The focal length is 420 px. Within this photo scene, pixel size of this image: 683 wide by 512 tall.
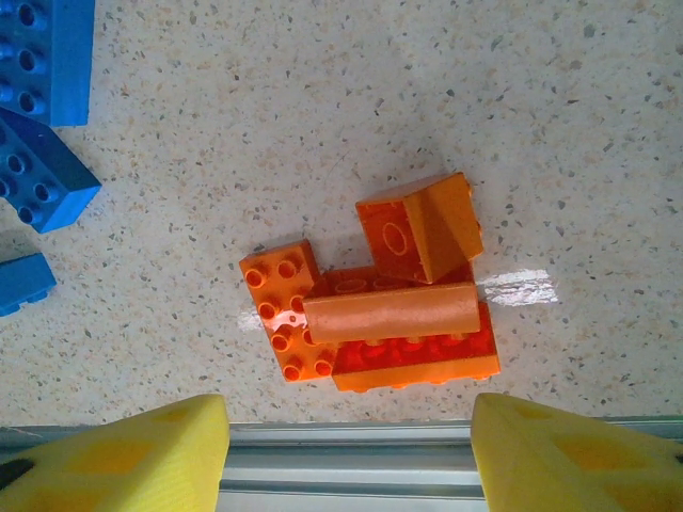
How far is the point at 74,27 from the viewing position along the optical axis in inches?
6.54

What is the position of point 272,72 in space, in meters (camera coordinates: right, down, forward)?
(-0.028, -0.074, 0.163)

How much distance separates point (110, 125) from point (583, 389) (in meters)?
0.24

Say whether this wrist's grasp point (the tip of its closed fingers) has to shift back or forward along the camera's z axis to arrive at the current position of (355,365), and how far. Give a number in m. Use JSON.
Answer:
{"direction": "forward", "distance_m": 0.070}

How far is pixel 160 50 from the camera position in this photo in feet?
0.56

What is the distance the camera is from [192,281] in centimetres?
20.6

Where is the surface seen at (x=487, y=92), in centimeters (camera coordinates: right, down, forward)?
(5.1, -6.0, 14.8)

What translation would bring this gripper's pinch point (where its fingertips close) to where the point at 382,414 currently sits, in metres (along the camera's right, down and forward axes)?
(0.018, 0.041, 0.113)

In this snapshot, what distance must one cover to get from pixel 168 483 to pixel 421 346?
10.9 centimetres

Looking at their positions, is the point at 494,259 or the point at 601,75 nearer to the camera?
the point at 601,75

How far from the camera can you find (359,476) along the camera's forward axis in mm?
224

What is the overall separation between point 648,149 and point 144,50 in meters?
0.20

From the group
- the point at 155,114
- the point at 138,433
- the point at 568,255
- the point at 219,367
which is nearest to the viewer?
the point at 138,433

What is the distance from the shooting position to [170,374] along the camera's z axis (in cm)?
23.1

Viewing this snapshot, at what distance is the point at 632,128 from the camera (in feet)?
0.46

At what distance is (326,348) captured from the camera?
0.19m

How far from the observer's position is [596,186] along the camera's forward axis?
0.15 metres

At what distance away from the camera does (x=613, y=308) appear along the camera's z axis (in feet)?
0.53

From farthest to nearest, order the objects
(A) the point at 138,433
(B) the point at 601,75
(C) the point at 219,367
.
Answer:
1. (C) the point at 219,367
2. (B) the point at 601,75
3. (A) the point at 138,433

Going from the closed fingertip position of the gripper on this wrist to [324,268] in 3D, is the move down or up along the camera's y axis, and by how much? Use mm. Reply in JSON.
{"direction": "up", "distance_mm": 31}

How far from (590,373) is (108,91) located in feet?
0.79

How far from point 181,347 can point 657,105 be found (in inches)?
9.07

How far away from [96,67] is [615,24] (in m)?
0.20

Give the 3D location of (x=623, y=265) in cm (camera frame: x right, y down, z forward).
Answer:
(10.6, 0.2, 15.6)

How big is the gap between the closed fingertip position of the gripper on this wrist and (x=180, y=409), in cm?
3.6

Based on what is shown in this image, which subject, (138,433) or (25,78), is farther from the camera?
(25,78)
